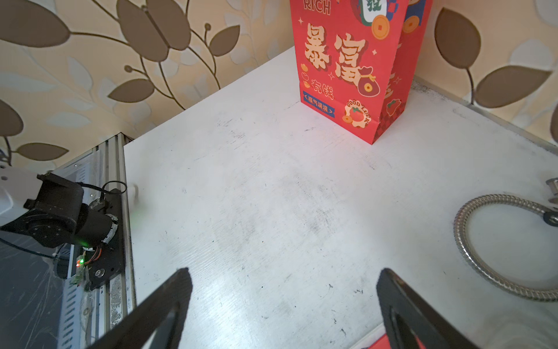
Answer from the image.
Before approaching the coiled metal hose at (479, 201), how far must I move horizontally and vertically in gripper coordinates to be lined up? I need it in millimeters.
right by 287 and down by 79
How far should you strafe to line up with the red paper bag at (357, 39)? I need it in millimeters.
right by 103
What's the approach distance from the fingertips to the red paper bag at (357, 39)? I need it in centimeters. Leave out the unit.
26.9
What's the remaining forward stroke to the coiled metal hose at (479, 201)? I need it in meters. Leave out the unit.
0.179
